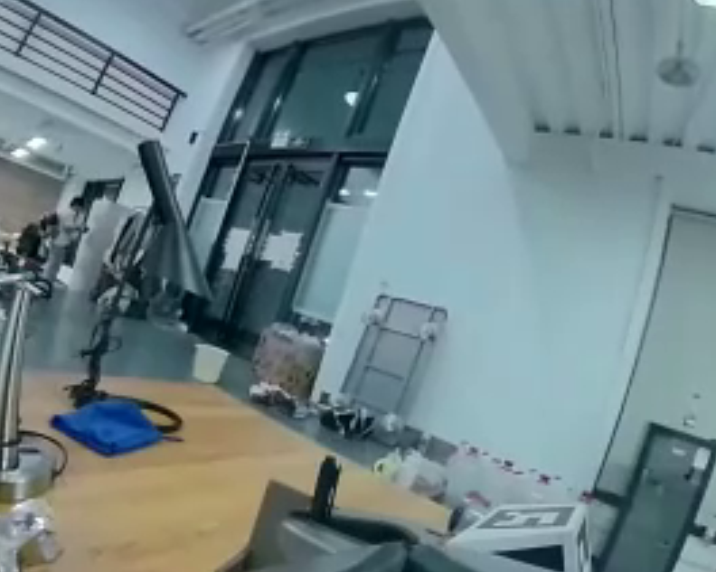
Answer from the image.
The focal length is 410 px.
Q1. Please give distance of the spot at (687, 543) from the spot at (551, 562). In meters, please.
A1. Approximately 2.82m.

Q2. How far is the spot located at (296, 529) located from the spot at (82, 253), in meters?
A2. Approximately 6.24m.

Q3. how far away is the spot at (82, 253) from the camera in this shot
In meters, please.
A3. Approximately 5.20m.

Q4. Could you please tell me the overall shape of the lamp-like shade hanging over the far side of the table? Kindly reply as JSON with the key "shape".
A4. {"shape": "cone"}

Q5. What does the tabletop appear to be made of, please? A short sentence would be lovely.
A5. The tabletop appears to be made of wood.

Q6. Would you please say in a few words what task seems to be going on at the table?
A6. Unclear; possibly handling the blue cloth

